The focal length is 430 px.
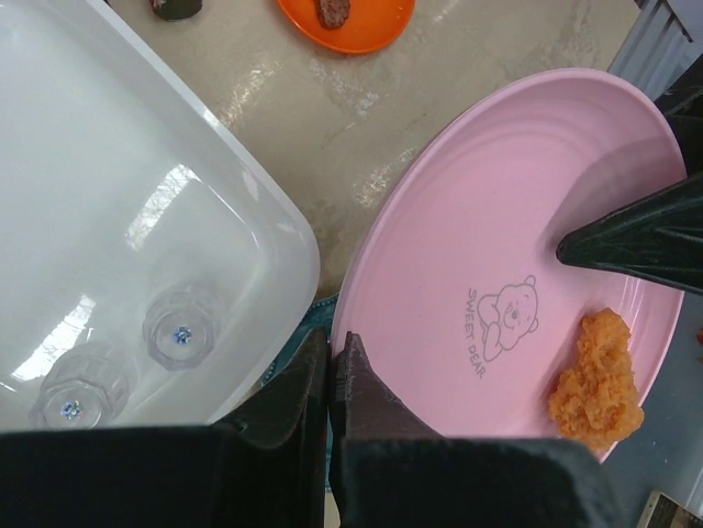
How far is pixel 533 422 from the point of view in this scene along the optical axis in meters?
0.218

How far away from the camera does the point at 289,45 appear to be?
394 millimetres

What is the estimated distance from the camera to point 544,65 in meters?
0.509

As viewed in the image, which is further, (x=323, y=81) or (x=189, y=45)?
(x=323, y=81)

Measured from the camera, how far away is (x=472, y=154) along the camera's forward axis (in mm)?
156

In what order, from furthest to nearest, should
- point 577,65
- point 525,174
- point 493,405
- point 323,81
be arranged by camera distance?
point 577,65 > point 323,81 > point 493,405 > point 525,174

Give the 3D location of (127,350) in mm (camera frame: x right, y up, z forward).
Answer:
(-193, -69, 355)

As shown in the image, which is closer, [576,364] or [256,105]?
[576,364]

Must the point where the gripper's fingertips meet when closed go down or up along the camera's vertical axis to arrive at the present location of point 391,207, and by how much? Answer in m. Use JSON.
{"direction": "up", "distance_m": 0.042}

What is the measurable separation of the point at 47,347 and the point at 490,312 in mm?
339

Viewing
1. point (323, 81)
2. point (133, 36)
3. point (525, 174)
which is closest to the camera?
point (525, 174)

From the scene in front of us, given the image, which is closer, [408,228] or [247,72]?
[408,228]

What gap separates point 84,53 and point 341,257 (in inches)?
10.55

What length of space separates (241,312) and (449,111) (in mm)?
303

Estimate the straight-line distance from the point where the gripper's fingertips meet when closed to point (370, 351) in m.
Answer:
0.016

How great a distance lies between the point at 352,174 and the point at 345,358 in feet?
1.086

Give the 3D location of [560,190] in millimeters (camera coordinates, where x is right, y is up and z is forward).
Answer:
(88, 33, 186)

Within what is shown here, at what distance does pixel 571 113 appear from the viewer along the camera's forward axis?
0.164m

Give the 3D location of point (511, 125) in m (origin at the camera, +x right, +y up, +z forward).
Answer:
(0.056, 0.052, 0.157)

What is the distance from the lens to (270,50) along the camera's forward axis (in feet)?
1.273

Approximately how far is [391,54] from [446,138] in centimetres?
35.5

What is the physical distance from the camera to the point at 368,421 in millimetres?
75

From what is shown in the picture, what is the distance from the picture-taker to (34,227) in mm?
326

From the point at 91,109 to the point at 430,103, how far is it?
1.030ft

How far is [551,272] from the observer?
0.200 meters

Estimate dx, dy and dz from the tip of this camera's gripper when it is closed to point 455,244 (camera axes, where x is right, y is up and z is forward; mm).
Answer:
(46, 33, 18)

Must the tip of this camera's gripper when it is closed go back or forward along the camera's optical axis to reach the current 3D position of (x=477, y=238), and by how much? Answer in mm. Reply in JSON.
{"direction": "forward", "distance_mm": 23}
